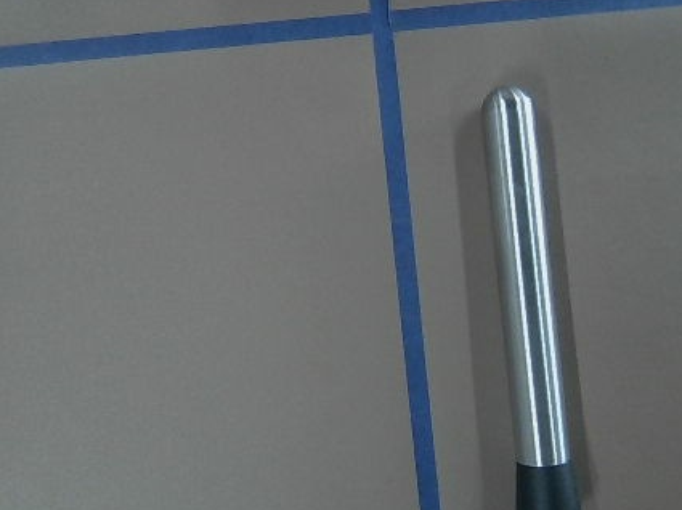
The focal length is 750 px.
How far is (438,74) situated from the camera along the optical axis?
0.35m

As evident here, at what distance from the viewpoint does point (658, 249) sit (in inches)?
14.02

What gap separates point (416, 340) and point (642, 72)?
0.549ft

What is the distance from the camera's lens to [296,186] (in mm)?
352

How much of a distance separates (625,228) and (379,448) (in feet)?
0.52

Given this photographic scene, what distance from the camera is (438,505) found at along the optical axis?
0.36m

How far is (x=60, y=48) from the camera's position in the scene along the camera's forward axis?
1.141 ft

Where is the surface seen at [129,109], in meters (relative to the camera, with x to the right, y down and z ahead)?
(-0.098, -0.067, 0.349)

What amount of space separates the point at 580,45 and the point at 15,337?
0.30m

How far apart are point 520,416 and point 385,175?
12.8 centimetres

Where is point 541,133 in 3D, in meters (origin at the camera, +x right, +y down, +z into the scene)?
(0.095, -0.058, 0.354)

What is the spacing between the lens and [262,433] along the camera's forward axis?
354mm

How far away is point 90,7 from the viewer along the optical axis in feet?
1.14

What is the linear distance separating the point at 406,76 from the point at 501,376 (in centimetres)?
15.0

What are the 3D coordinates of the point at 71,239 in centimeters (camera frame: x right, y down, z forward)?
(-12.5, -0.7, 35.0)

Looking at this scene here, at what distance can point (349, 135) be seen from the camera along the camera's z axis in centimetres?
35.2

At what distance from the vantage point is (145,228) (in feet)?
1.15

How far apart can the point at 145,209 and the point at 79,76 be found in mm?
68
